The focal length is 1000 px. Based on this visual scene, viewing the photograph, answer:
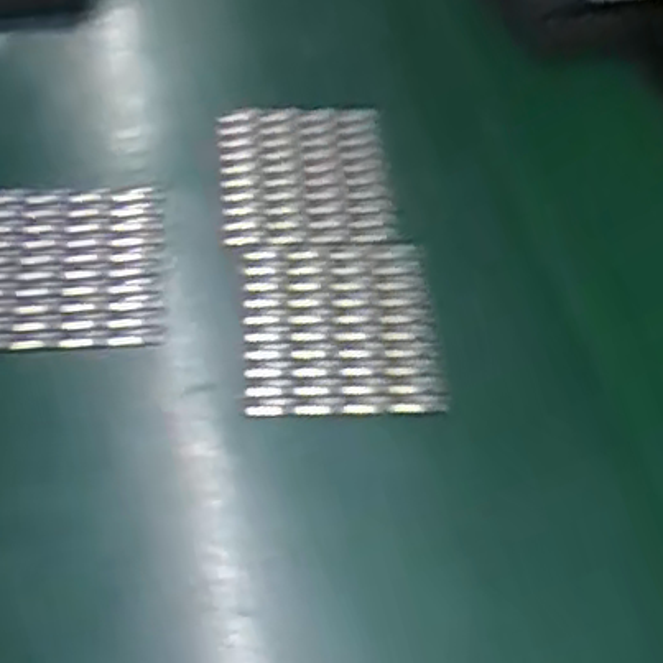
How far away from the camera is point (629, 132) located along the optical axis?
782mm

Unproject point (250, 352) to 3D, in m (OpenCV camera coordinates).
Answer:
(-0.035, 0.010, 0.444)

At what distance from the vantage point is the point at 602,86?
747mm

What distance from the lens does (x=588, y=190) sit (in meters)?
0.839

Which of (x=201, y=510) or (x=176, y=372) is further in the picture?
(x=176, y=372)

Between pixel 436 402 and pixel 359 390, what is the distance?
0.033m

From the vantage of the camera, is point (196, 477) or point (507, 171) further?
point (507, 171)

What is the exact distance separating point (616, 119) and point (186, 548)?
0.541 meters

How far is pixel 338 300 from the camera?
0.468m

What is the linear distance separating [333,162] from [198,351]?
16.4 centimetres

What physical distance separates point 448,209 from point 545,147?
96mm

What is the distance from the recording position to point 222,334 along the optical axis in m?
0.454

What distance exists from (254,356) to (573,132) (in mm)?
455

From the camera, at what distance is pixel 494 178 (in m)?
0.847

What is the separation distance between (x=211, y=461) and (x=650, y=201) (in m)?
0.549

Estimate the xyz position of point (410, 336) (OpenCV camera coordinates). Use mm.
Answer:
(35, 3, 443)

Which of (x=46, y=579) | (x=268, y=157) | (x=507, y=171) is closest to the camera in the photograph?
(x=46, y=579)

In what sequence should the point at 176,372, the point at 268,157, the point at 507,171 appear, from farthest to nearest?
1. the point at 507,171
2. the point at 268,157
3. the point at 176,372

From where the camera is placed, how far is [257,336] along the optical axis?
45.1 cm

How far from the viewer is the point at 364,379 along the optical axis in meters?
0.430

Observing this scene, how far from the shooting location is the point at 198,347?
1.463ft

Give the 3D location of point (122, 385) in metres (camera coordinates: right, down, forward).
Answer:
(-0.088, 0.024, 0.426)

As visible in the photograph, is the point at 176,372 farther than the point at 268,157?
No
